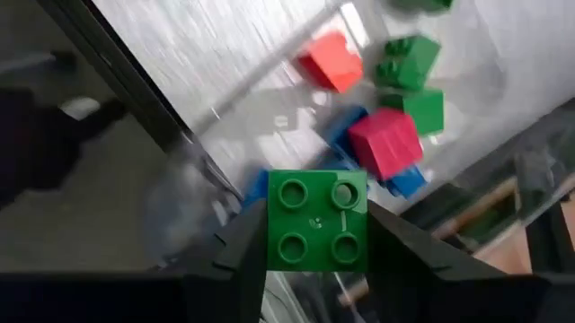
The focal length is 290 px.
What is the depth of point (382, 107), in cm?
22.3
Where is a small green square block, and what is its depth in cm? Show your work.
Location: (316, 197)
Opposite edges: (317, 170), (317, 271)
Apparent size = 271 - 170 = 101 px
Physical size ~ 3.1 cm
Depth = focal length * physical size / apparent size = 290 * 3.1 / 101 = 8.9 cm
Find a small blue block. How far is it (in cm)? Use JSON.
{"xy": [260, 183], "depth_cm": 21.0}
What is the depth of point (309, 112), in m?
0.215
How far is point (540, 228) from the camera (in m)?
0.188
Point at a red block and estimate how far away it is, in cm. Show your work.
Location: (384, 139)
Opposite edges: (371, 115), (402, 169)
Apparent size = sqrt((402 - 371)**2 + (169 - 115)**2) = 62 px
Physical size ~ 4.2 cm
Depth = focal length * physical size / apparent size = 290 * 4.2 / 62 = 19.6 cm
